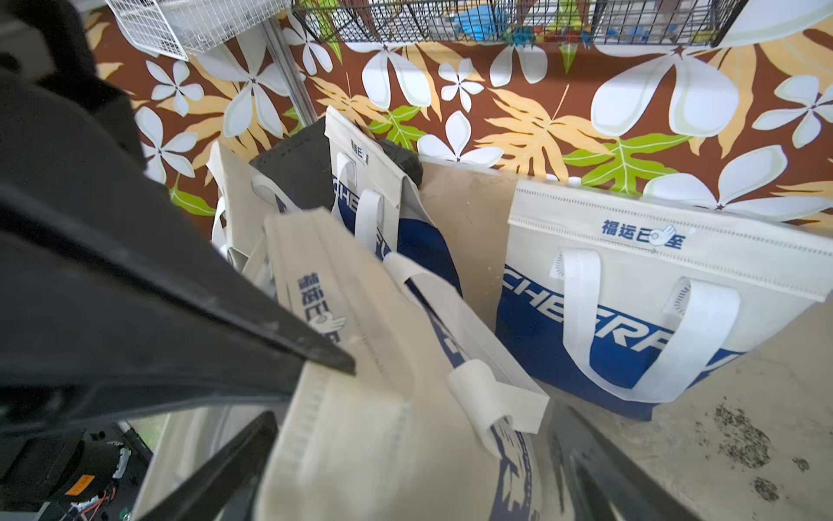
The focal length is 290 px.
Operator: lateral offset of the white handle strap at 713,308 from the gripper fingers, in cm? No need to be exact. Write numbers in words.
Robot: twenty centimetres to the right
Operator: How far forward of the tool tip is the white handle strap at 713,308, along the tool axis, in cm? No need to be exact. Write numbers in words.
Robot: ten centimetres
Operator: What lateral offset do the fingertips have to make up to be aligned with the bag at 646,288, in cm? No need to be exact. Write numbers in words.
Robot: eighteen centimetres to the right
Operator: What's the approach distance from the fingertips to the bag at 646,288, in cm? No need to be exact. Write numbers in words.
Robot: thirteen centimetres
